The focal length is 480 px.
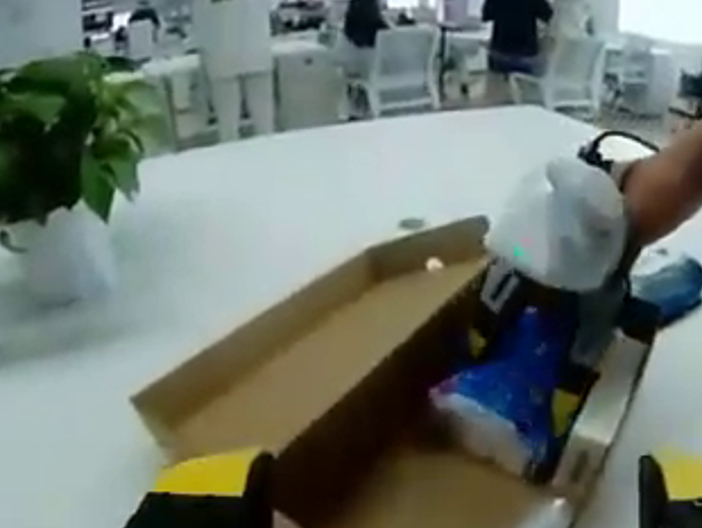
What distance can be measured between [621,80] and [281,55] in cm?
328.4

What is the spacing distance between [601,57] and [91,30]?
609.6 cm

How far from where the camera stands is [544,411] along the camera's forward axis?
0.297 m

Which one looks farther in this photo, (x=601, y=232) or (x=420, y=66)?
(x=420, y=66)

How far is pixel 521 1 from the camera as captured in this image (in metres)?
2.783

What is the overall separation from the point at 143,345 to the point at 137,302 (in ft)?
0.294

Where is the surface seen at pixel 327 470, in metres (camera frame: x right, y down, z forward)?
(-0.019, 0.129, 0.284)

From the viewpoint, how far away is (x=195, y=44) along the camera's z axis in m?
2.600

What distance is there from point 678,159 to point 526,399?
195 mm

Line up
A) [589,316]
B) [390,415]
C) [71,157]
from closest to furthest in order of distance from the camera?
[589,316], [390,415], [71,157]

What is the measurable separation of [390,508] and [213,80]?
278.0 cm

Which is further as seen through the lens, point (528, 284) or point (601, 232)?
point (528, 284)

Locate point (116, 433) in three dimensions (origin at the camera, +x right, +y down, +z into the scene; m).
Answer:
(-0.213, 0.147, 0.371)

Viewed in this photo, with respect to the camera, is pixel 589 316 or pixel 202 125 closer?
pixel 589 316

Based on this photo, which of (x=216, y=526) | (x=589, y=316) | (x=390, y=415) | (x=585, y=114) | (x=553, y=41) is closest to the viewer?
(x=216, y=526)

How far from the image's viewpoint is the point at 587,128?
3.602ft

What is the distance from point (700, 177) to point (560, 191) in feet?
0.382

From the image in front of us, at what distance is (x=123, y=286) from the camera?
0.579m

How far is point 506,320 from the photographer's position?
34.9cm

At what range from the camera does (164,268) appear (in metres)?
0.611

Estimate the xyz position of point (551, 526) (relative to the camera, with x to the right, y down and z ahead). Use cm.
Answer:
(11.4, 16.2, 24.1)

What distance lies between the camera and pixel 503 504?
0.287m

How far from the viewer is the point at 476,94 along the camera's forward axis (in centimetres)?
369.4
